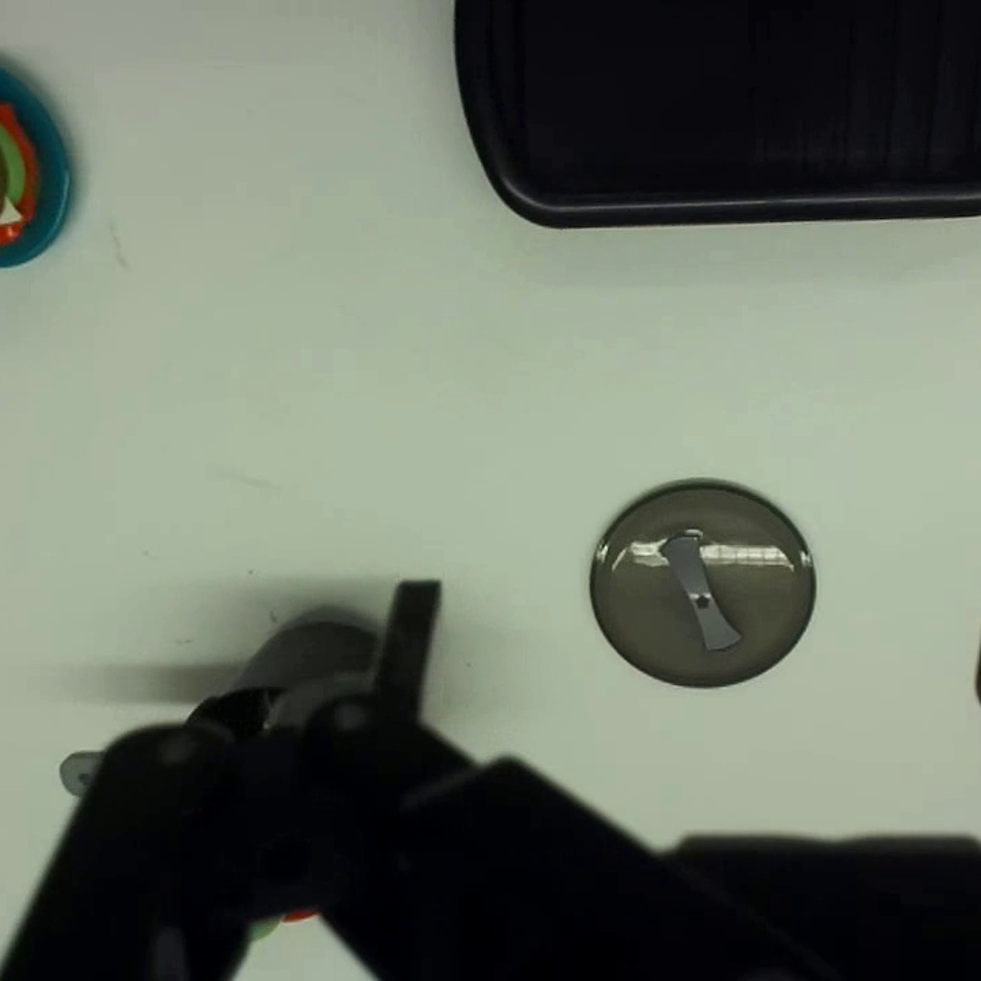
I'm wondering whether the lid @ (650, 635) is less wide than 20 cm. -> Yes
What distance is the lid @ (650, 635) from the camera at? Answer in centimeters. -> The camera is 52.4 cm from the lid @ (650, 635).
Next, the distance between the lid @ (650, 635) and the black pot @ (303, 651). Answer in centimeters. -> Best guess: 17.9 cm.
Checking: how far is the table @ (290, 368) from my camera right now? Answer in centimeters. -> Somewhere near 50.8 cm.
